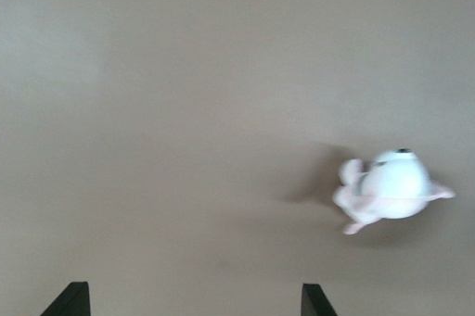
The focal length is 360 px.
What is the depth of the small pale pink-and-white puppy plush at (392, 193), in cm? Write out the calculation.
True size ≈ 10.4 cm
Edge pixels: (380, 155), (400, 218)
Size in pixels = √((400 − 380)² + (218 − 155)²) = 66 px
Depth = focal length × true size ÷ size in pixels = 360 × 10.4 ÷ 66 = 56.7 cm
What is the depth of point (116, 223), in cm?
66.7
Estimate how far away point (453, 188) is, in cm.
74.3
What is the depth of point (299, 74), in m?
0.661
